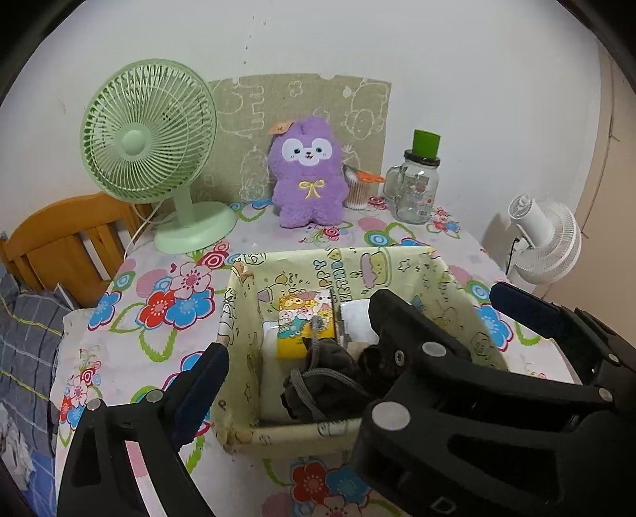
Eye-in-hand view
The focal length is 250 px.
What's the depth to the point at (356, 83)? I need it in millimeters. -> About 388 millimeters from the camera.
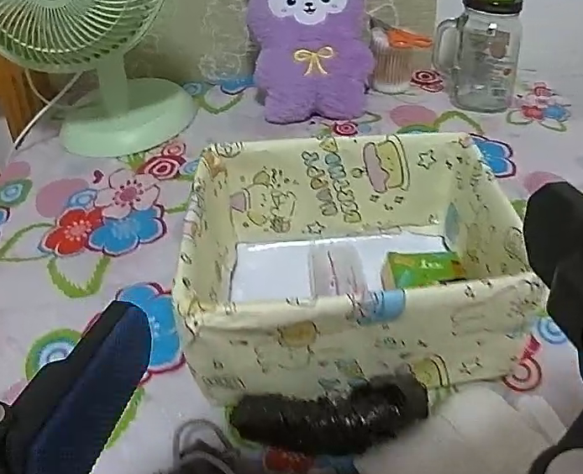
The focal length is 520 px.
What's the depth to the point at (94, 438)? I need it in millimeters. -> About 89 millimeters from the camera.
